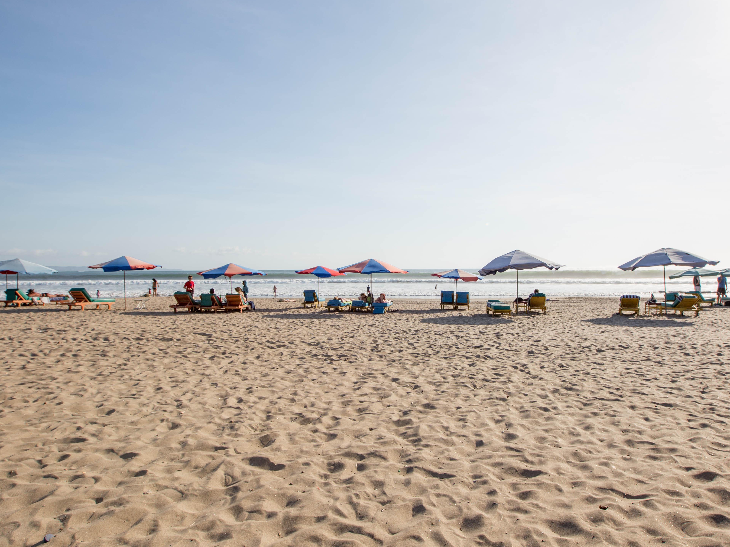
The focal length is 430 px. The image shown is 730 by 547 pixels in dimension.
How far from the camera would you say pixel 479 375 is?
6.28 metres

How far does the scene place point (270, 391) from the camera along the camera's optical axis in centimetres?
574

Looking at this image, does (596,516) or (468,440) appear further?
(468,440)

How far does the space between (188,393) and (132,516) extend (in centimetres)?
292

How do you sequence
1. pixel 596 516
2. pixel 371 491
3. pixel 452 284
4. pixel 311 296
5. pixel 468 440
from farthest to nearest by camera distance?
pixel 452 284, pixel 311 296, pixel 468 440, pixel 371 491, pixel 596 516

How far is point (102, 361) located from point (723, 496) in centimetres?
851

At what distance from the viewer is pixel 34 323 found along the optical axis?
1278 cm

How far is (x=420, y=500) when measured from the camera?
9.67ft

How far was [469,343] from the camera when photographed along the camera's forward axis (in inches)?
359

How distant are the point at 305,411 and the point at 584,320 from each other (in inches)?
447

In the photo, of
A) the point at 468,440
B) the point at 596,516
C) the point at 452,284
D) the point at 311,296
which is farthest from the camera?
the point at 452,284

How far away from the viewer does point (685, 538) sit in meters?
2.35

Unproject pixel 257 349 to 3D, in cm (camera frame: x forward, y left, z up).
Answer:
(874, 211, -156)

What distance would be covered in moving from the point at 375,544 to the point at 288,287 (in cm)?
4235

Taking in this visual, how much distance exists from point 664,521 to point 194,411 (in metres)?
4.54

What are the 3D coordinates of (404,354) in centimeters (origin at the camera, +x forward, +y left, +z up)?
(802, -78, -156)

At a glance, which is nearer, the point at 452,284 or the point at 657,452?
the point at 657,452

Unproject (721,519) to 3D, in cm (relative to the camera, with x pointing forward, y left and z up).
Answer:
(250, -229, -159)

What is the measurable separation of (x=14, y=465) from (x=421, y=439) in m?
3.41

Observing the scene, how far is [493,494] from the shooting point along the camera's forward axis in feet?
9.72

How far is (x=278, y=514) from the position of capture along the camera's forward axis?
286cm

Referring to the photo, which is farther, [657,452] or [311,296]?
[311,296]

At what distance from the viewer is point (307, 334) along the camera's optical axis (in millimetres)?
10929
